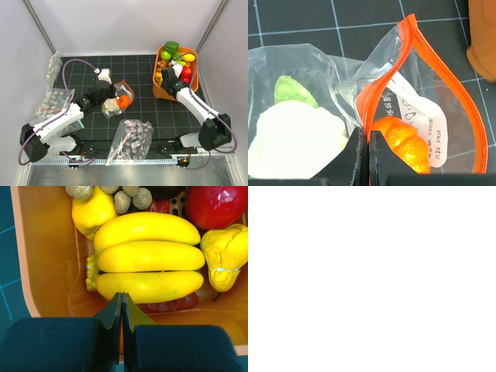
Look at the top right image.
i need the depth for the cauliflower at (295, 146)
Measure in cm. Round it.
roughly 29cm
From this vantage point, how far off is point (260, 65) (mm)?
roughly 342mm
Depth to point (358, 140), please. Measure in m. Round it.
roughly 0.13m
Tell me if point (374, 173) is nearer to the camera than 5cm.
no
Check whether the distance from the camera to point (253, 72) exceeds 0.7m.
no
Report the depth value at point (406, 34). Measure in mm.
roughly 168mm
